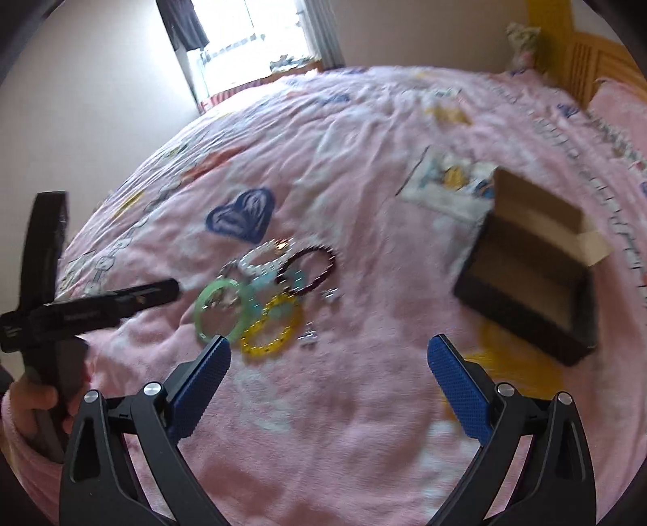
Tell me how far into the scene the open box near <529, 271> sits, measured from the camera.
I'd estimate 20.3 centimeters.
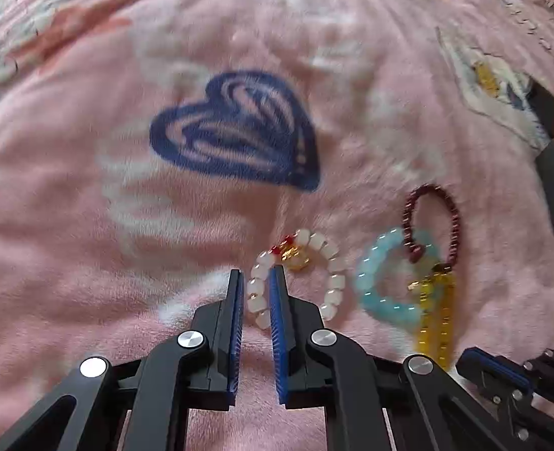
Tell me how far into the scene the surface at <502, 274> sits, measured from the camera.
I'd estimate 20.1 centimeters.
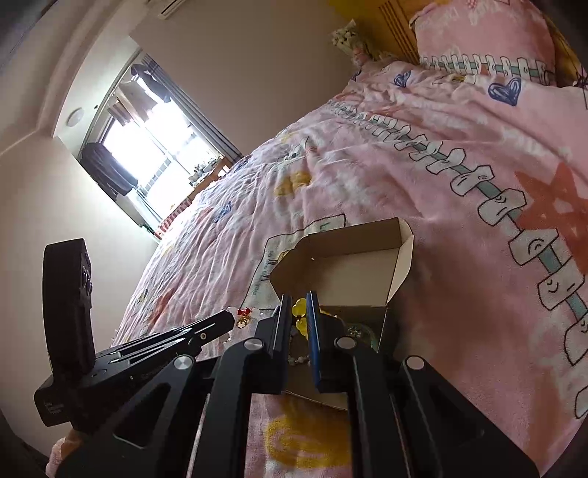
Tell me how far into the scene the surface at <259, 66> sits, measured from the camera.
I'd estimate 141.5 centimeters.
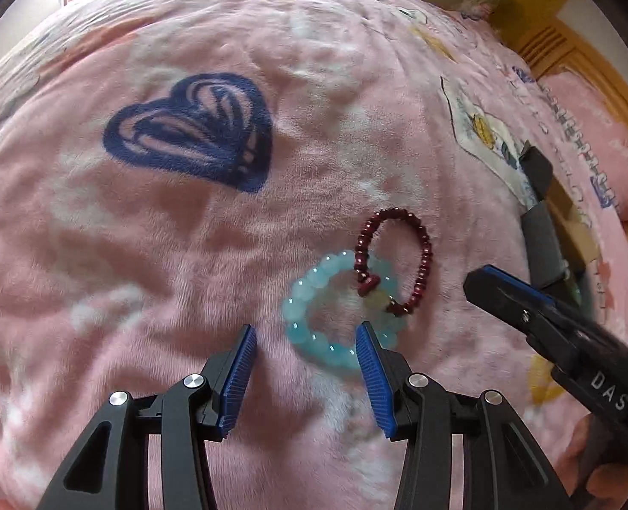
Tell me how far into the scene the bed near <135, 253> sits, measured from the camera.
I'd estimate 11.3 centimeters.
